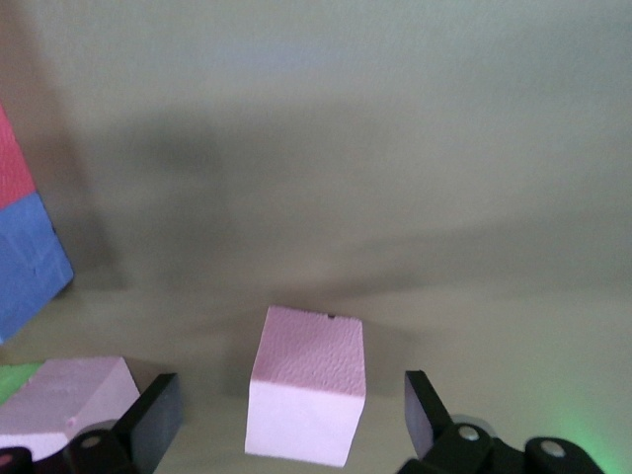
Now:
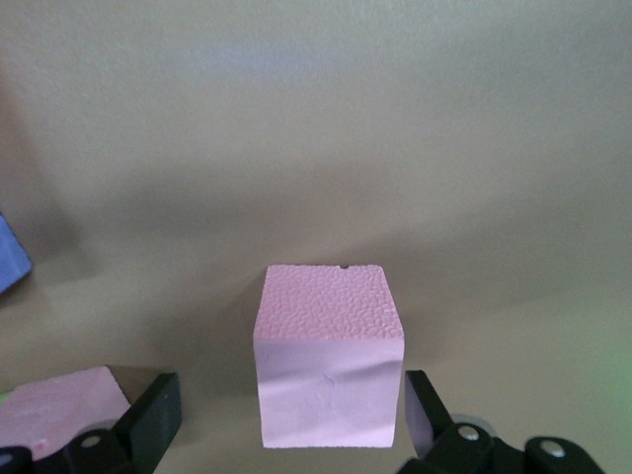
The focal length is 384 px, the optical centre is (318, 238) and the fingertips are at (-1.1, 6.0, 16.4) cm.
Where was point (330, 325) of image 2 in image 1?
[310, 376]
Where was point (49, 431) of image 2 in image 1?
[77, 410]
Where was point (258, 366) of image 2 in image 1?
[251, 400]
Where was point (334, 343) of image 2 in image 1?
[311, 393]
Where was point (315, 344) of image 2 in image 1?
[297, 392]
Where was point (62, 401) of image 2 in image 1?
[86, 384]
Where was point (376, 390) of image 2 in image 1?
[338, 429]
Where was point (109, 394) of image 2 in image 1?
[123, 382]
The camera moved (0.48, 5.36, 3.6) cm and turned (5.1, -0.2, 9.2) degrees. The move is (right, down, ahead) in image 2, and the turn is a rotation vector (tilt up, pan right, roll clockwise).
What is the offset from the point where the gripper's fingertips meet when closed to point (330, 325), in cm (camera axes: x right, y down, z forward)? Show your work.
Same point in image 1: (310, 376)
Lens distortion: small
Corrected for the turn = (310, 376) rotated by (-5.1, 0.2, -9.2) degrees = (337, 415)
Disparity in y = 415 - 325 = 90 px
Pixels from centre = 415 - 238 = 177 px
Depth = (focal length · move down - pixels from centre · move ahead) / disparity = (384 · 5.36 - 177 · 3.6) / 90 = (2058.24 - 637.2) / 90 = 1421.04 / 90 = 15.8 cm
Right of the camera = (x - centre x) · depth / focal length = (330 - 318) · 15.8 / 384 = 0.5 cm
Down from the camera = (y - centre y) · depth / focal length = (325 - 238) · 15.8 / 384 = 3.6 cm
Offset = (right, down, depth) - fingertips = (0.5, 3.6, 15.8) - (-1.1, 6.0, 16.4) = (1.6, -2.4, -0.6) cm
Between the fingers? no
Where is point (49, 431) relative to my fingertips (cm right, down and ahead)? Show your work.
Same point in image 1: (77, 410)
Lens distortion: small
Corrected for the turn = (77, 410) rotated by (-5.1, 0.2, -9.2) degrees = (102, 491)
Disparity in y = 491 - 431 = 60 px
Pixels from centre = 491 - 238 = 253 px
Depth = (focal length · move down - pixels from centre · move ahead) / disparity = (384 · 5.36 - 253 · 3.6) / 60 = (2058.24 - 910.8) / 60 = 1147.44 / 60 = 19.1 cm
Right of the camera ≈ -13.5 cm
Down from the camera ≈ 9.7 cm
Offset = (right, down, depth) - fingertips = (-13.5, 9.7, 19.1) - (-1.1, 6.0, 16.4) = (-12.4, 3.7, 2.7) cm
Between the fingers? no
